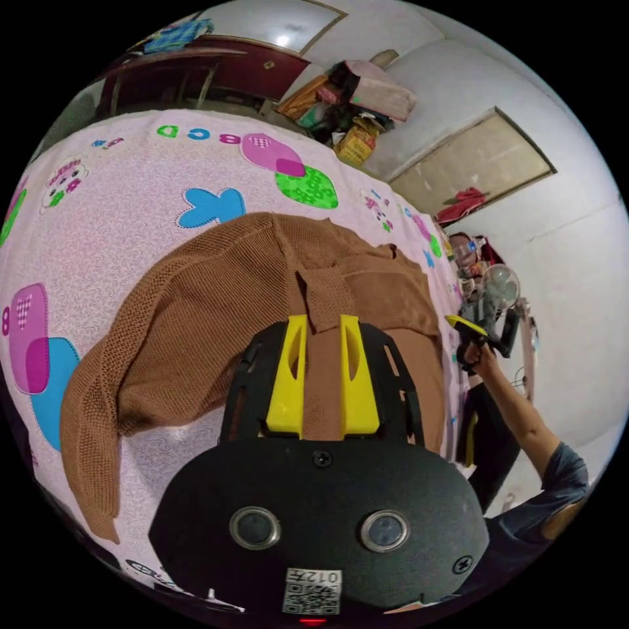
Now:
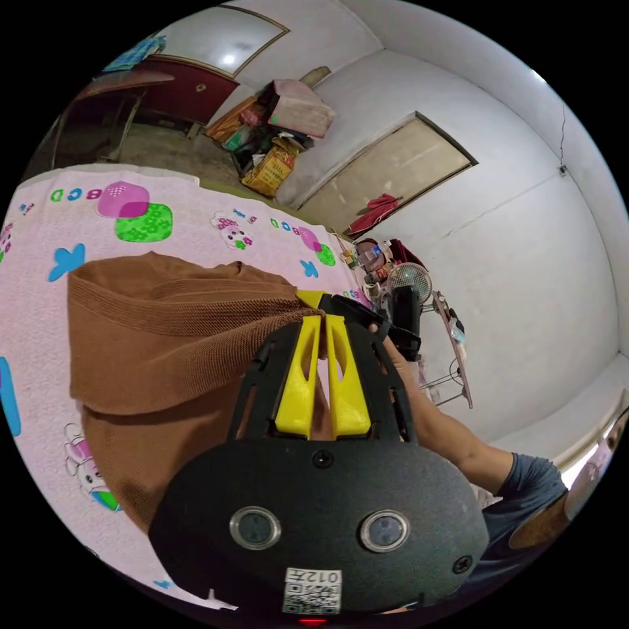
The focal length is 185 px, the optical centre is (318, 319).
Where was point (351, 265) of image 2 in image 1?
[450, 258]
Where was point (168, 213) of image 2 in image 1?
[327, 181]
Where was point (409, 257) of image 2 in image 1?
[495, 257]
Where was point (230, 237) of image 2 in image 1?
[378, 218]
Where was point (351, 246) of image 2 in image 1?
[446, 238]
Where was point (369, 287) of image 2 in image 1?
[462, 282]
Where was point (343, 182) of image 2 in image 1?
[427, 169]
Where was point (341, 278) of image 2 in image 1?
[445, 270]
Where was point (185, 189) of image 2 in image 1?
[330, 159]
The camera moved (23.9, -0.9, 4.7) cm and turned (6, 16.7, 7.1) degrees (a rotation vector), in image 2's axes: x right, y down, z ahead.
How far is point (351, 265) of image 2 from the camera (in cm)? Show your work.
In image 1: (450, 258)
Lens distortion: too large to triangulate
Depth: about 102.4 cm
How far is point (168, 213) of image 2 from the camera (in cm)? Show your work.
In image 1: (327, 181)
Lens distortion: too large to triangulate
Depth: about 31.5 cm
